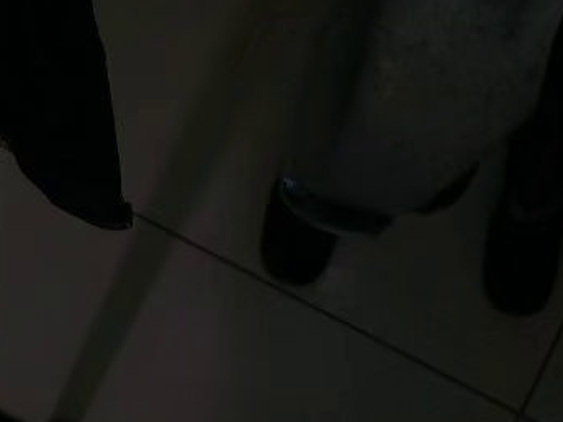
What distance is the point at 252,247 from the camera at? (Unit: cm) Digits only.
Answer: 64.8
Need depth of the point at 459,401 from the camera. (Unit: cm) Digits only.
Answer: 62.9
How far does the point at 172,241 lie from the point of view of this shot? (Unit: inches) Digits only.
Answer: 25.5
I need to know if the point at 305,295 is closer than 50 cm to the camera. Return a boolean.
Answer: false
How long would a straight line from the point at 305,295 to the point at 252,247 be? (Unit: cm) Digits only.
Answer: 7.0
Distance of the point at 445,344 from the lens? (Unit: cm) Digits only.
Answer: 63.7
